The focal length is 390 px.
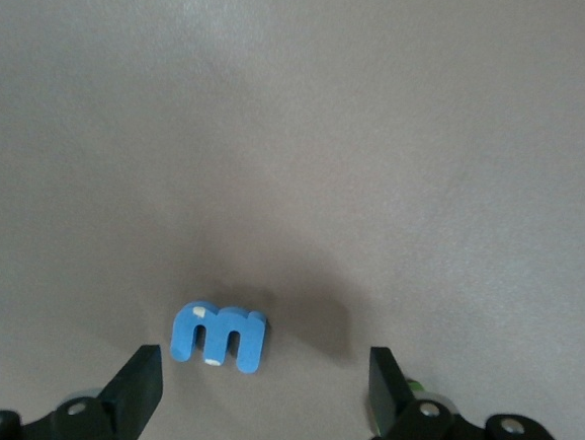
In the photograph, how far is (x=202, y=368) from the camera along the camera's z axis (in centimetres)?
16.5

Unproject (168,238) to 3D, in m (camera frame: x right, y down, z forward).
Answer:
(-0.051, 0.008, 0.160)

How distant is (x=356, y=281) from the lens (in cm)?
16.1

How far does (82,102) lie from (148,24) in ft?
0.13

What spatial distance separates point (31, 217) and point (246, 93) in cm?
10.1

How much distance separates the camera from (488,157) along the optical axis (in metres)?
0.15

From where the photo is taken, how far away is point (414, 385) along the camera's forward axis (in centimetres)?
16.1

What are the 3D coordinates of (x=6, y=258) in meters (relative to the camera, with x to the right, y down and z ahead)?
(-0.119, 0.016, 0.161)

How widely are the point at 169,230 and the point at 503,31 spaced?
151 millimetres

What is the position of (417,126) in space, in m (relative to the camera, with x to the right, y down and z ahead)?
(0.049, -0.037, 0.154)

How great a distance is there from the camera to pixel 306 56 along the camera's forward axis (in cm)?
15.1

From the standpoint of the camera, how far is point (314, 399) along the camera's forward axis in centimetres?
16.6

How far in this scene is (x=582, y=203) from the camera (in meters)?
0.16

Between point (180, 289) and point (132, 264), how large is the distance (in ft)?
0.07

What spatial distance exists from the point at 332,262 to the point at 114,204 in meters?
0.09

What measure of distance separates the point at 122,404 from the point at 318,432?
8.8 centimetres

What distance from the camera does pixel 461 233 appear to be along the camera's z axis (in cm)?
15.8

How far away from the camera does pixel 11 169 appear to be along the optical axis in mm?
157
